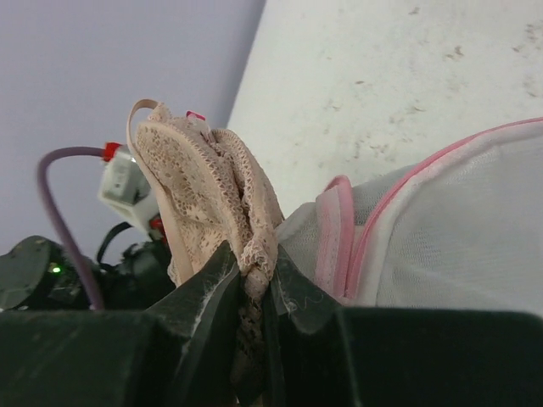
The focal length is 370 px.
### Is the spot at column 486, row 103 set back farther from the camera than the spot at column 372, row 20? Reply YES or NO.
NO.

### What distance is the spot at column 338, row 153 from the camera at? [cm] Leave out the unit.
44.5

### The spot at column 144, row 281 and the spot at column 121, row 149: distance? [cm] Leave out the unit.
10.9

